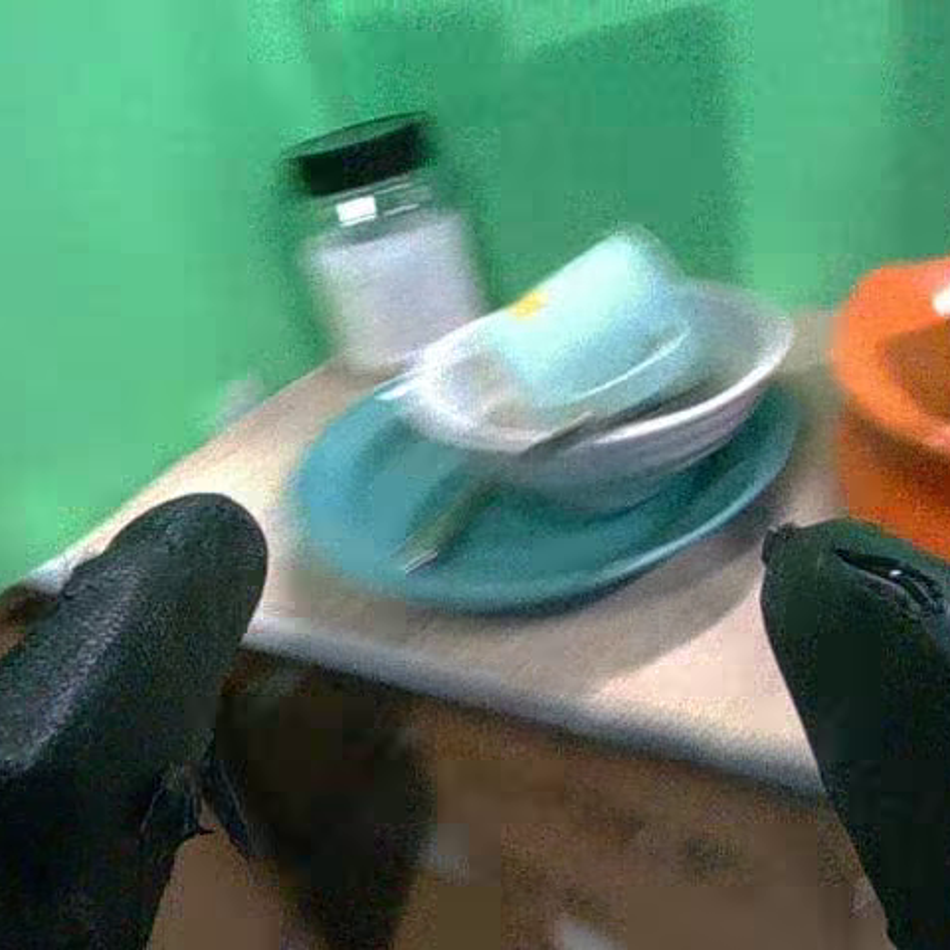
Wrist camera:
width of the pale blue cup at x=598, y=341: 7.2 centimeters
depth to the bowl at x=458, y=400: 34.3 centimeters
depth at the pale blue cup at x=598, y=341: 31.2 centimeters
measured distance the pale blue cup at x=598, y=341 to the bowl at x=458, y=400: 6.5 centimeters
